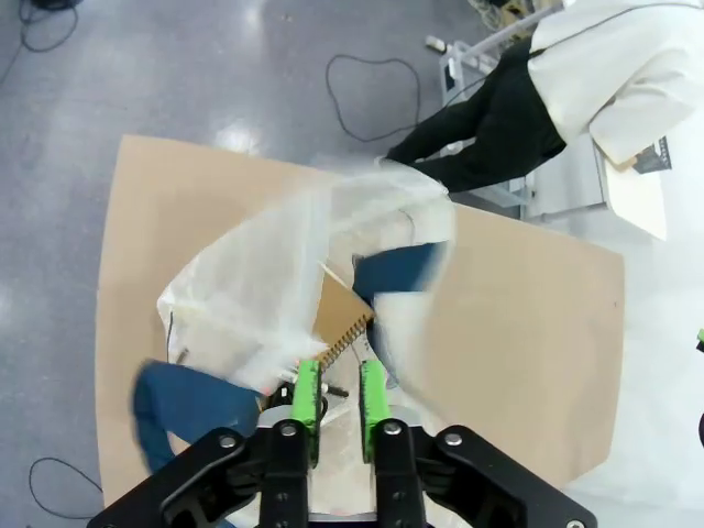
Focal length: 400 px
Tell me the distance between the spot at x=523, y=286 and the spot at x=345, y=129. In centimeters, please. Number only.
114.2
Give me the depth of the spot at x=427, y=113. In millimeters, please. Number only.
1834
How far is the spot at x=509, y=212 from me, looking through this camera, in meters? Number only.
1.996
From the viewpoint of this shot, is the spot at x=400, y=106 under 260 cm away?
Yep
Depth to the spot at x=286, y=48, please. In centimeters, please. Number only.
152.3
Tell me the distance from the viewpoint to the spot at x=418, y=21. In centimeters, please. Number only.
190.9
